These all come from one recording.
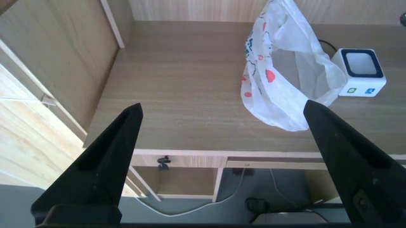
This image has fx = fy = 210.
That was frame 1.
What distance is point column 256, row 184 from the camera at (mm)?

About 1073 millimetres.

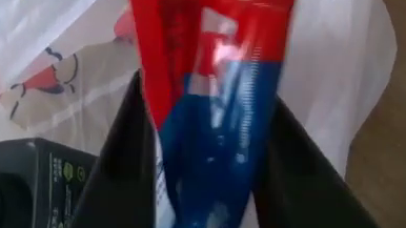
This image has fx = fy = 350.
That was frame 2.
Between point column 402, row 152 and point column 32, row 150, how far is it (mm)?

About 198 millimetres.

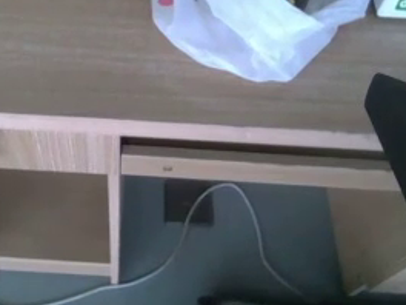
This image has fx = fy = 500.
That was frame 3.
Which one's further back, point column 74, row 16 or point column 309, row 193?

Point column 309, row 193.

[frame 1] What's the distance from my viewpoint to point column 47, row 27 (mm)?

About 361 millimetres.

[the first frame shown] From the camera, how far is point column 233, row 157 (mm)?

About 506 millimetres.

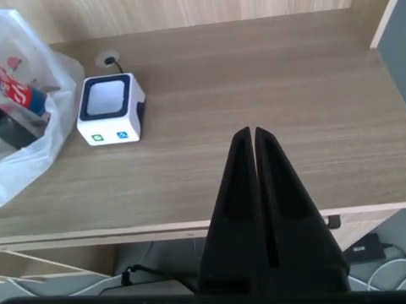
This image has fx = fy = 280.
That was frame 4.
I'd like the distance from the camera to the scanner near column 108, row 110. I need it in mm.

About 483 millimetres.

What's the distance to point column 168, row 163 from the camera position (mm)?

About 474 millimetres.

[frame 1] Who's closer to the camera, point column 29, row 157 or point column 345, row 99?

Point column 345, row 99.

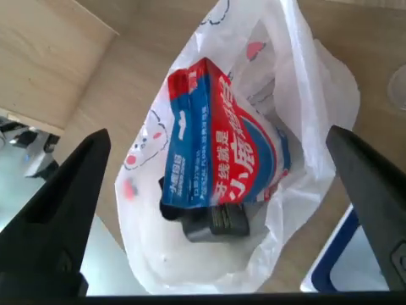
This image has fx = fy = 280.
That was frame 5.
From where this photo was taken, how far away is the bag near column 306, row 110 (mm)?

About 271 millimetres.

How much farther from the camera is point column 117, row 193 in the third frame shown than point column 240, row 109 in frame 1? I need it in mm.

186 millimetres.

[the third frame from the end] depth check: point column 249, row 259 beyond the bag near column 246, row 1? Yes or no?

Yes.

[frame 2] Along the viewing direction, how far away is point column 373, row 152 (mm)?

About 211 millimetres.

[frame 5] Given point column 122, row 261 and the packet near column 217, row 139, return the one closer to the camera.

The packet near column 217, row 139.

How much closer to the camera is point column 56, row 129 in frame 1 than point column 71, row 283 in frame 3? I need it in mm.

601 millimetres.

